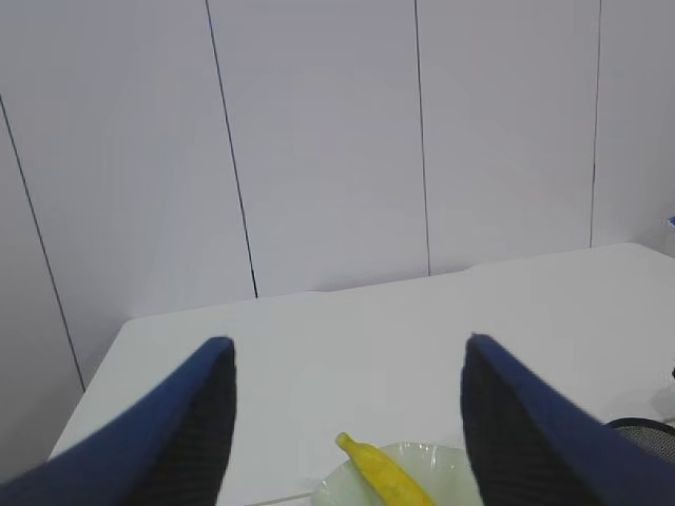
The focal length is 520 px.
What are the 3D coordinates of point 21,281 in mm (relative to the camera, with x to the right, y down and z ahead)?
(-639, 94, 1057)

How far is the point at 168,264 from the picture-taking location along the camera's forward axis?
1089 millimetres

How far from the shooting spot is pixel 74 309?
109.0 cm

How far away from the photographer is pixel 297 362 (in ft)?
2.841

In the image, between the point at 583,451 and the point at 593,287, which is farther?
the point at 593,287

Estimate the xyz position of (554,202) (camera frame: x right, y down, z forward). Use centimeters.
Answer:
(48.4, -7.3, 117.1)

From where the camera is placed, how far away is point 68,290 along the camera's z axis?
107.7 centimetres

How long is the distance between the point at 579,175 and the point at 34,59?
1117 millimetres

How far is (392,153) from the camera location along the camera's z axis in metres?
1.081

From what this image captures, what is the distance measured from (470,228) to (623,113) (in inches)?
15.86

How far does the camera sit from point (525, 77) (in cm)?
107.2

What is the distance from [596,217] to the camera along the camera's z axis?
47.18 inches

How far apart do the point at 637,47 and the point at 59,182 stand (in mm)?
1195

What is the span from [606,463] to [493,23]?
3.580ft

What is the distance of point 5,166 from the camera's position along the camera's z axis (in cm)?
98.7

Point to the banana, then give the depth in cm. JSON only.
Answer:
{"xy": [385, 472], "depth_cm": 53.6}

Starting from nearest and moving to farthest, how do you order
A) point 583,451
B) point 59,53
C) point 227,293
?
point 583,451 < point 59,53 < point 227,293
